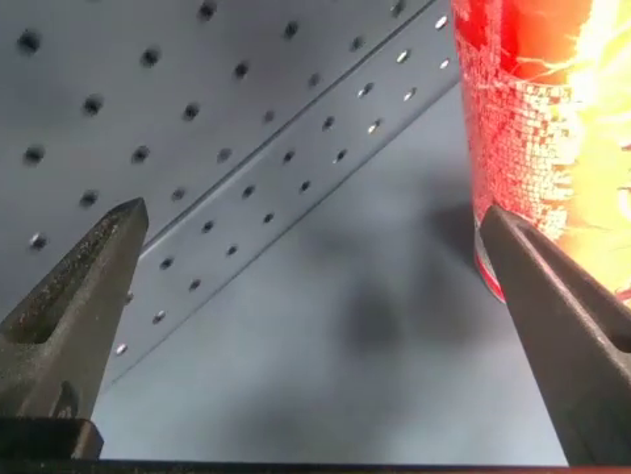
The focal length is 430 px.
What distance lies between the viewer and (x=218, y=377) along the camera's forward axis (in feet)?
0.672

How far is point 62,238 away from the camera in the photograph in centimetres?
15.5

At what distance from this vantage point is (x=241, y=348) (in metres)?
0.210

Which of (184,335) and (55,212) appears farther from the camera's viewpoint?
(184,335)

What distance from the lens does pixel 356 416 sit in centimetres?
18.0

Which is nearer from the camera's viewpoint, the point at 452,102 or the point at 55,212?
the point at 55,212

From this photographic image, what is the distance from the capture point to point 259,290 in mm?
223

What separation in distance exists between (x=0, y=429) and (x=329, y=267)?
171mm

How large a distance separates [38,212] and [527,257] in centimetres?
15.4

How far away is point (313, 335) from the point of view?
20.4 centimetres

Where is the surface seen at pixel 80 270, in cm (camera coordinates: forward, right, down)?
(8.9, -5.1, 0.7)

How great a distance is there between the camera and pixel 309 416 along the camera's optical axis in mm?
185

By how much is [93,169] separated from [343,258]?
0.405 feet

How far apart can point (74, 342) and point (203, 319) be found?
5.77 inches

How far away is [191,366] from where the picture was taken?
0.210 meters

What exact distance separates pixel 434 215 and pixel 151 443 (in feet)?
0.577

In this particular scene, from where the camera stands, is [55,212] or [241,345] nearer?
[55,212]

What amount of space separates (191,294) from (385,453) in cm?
11.6

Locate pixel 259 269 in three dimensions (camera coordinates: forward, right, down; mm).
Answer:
(229, -31, 17)

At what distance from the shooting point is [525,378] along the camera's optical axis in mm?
173

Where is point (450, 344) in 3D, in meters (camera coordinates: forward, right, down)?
(0.186, 0.056, 0.045)
